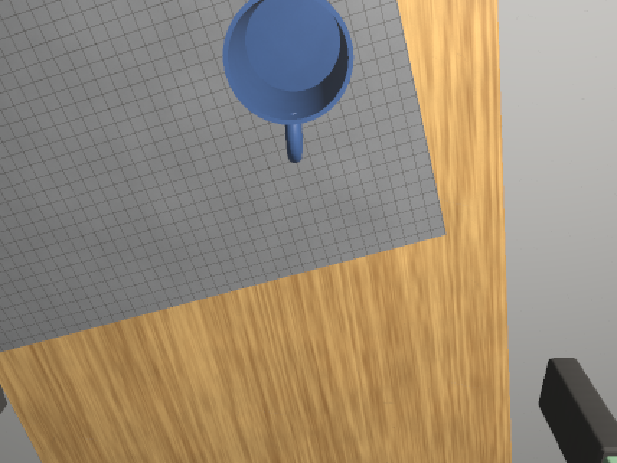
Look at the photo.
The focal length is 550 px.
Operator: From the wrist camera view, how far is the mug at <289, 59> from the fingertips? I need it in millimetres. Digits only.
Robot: 350
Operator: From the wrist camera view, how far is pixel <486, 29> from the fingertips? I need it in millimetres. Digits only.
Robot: 384
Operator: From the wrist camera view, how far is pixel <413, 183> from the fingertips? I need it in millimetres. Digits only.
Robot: 375
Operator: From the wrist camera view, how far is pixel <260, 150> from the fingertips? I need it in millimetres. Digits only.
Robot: 359
